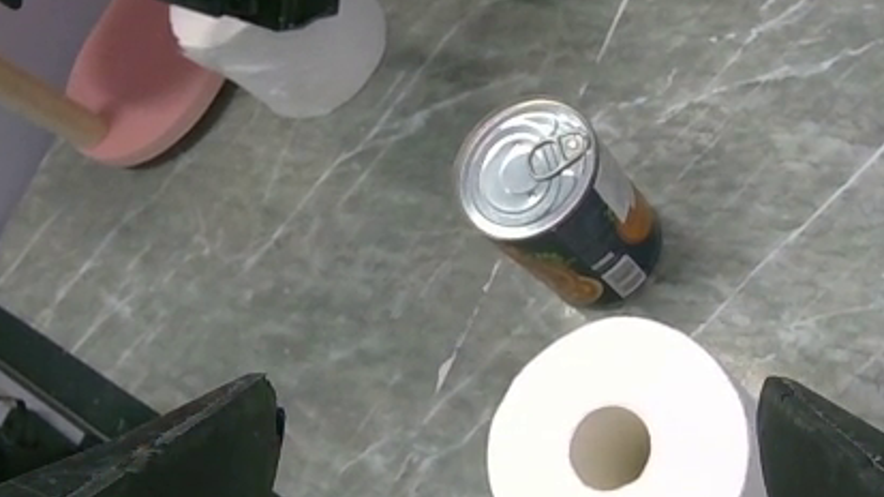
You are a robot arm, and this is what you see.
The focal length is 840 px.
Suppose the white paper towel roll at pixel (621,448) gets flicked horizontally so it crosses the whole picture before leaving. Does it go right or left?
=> left
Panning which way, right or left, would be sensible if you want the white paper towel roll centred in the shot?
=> right
